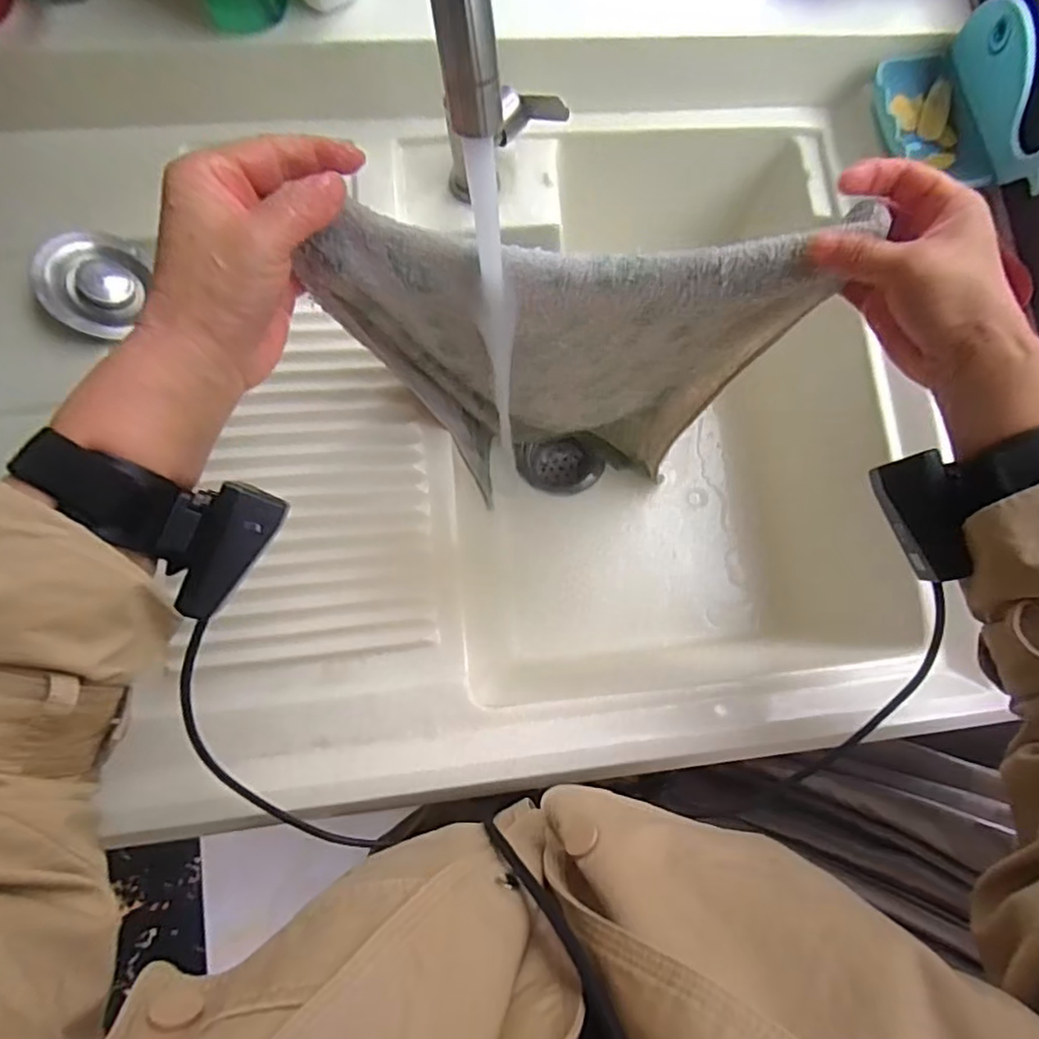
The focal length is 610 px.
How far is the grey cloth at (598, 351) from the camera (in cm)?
49.3
